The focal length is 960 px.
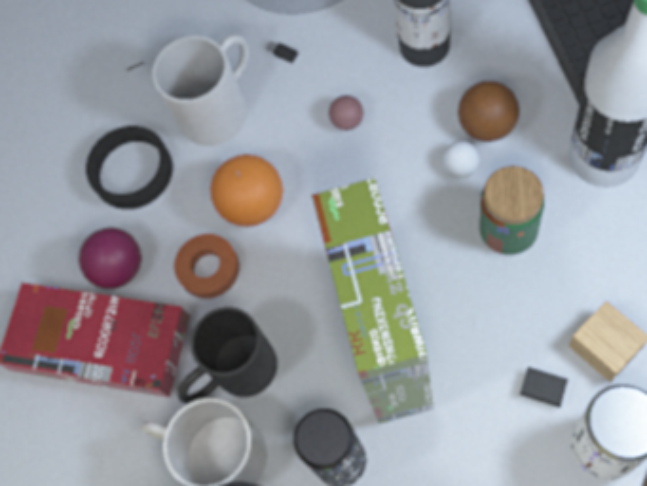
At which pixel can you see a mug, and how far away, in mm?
(194,78), 1100 mm

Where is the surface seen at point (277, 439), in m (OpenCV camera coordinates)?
(-0.046, 0.197, 0.966)

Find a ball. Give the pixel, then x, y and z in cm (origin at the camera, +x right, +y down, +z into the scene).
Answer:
(488,111), at (17.3, -13.8, 99.6)

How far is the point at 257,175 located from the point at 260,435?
0.868ft

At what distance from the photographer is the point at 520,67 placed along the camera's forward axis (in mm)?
1081

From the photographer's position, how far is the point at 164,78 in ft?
3.444

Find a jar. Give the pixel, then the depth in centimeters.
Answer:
[511, 209], 91.4 centimeters

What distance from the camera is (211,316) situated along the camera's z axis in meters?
0.924

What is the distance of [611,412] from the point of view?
0.813 metres

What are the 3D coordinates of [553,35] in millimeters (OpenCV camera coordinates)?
(260, -236, 1074)

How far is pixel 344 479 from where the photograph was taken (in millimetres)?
890

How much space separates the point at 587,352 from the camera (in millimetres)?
925

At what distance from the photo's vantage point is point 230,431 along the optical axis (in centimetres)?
97.0

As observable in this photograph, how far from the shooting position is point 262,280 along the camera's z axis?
3.375 feet
